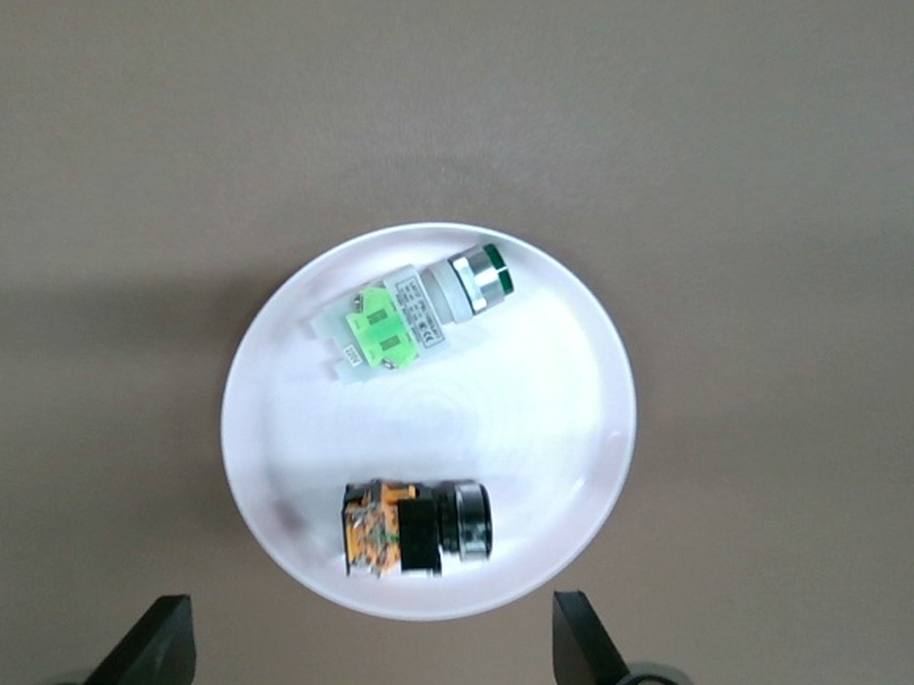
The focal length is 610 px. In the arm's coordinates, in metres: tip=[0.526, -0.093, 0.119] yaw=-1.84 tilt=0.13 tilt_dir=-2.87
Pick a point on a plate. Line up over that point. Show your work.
Plate: at (543, 426)
Where the gripper would land: (367, 446)
Offset right in the picture ~ 0.084 m
Offset up in the picture ~ 0.008 m
Picture right, in the arm's axes = (cos(yaw), sin(yaw)) = (cos(-1.84), sin(-1.84)) = (-0.266, -0.964)
Picture up, in the arm's axes = (-sin(yaw), cos(yaw)) = (0.964, -0.266)
Move = offset right * picture right + offset up * picture up = 0.084 * (-0.266, -0.964) + 0.008 * (0.964, -0.266) = (-0.015, -0.083) m
Goal = tip + move = (0.526, -0.093) + (-0.015, -0.083) = (0.511, -0.176) m
Length of the move = sqrt((-0.015)**2 + (-0.083)**2) = 0.084 m
Lined up already (within 0.02 m)? 0.084 >= 0.02, so no
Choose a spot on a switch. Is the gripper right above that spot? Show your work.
Switch: at (415, 529)
Where the gripper would land: (367, 446)
Offset right in the picture ~ 0.020 m
Offset up in the picture ~ -0.029 m
Picture right, in the arm's axes = (cos(yaw), sin(yaw)) = (cos(-1.84), sin(-1.84)) = (-0.266, -0.964)
Picture up, in the arm's axes = (-sin(yaw), cos(yaw)) = (0.964, -0.266)
Move = offset right * picture right + offset up * picture up = 0.020 * (-0.266, -0.964) + (-0.029) * (0.964, -0.266) = (-0.033, -0.012) m
Goal = tip + move = (0.526, -0.093) + (-0.033, -0.012) = (0.493, -0.105) m
Length of the move = sqrt((-0.033)**2 + (-0.012)**2) = 0.035 m
Lined up (within 0.02 m)? 0.035 >= 0.02, so no
